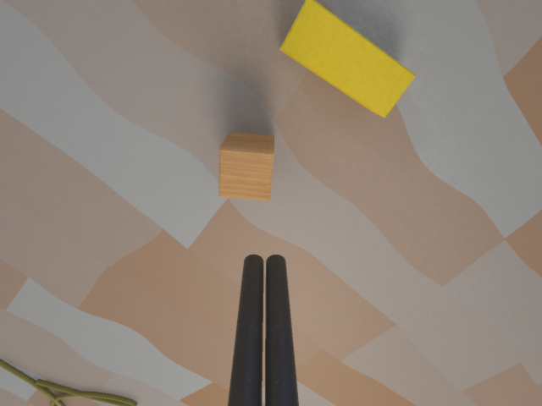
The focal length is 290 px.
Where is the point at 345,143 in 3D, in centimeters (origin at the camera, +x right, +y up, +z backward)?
(4.9, 3.9, -19.1)

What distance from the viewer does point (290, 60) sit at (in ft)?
0.556

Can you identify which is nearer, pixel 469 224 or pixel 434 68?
pixel 434 68

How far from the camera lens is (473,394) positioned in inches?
12.20

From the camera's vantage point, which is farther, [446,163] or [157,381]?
[157,381]

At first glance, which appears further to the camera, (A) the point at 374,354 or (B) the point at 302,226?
(A) the point at 374,354

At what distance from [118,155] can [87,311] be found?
0.158 meters

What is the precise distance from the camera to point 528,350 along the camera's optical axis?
279 mm

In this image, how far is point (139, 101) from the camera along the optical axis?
180 millimetres

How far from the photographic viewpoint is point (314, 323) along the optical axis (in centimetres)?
26.5

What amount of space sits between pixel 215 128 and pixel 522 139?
7.89 inches

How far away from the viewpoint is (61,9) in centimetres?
15.9

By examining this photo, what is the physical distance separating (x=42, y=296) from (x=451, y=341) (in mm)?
375

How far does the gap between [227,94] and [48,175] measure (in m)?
0.140

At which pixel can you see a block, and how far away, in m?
[345, 58], 0.146 m

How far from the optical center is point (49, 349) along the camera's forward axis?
0.283 meters

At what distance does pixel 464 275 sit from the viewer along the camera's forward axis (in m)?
0.239

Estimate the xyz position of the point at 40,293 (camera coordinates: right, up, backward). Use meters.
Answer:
(-0.200, -0.078, -0.251)
